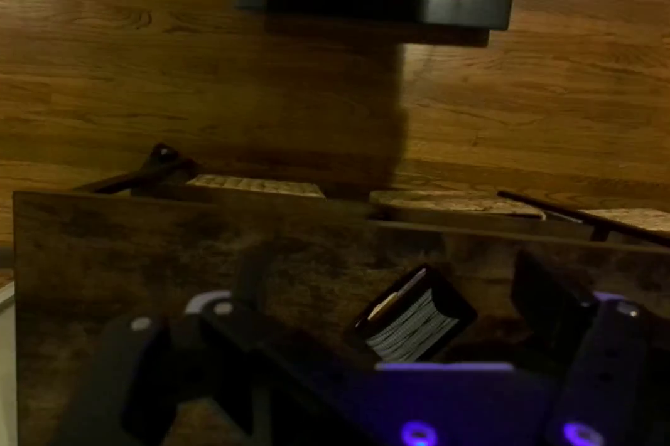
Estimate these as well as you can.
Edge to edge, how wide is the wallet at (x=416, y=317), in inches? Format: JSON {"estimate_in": 4.5}
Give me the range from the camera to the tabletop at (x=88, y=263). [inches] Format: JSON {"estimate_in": 19.7}
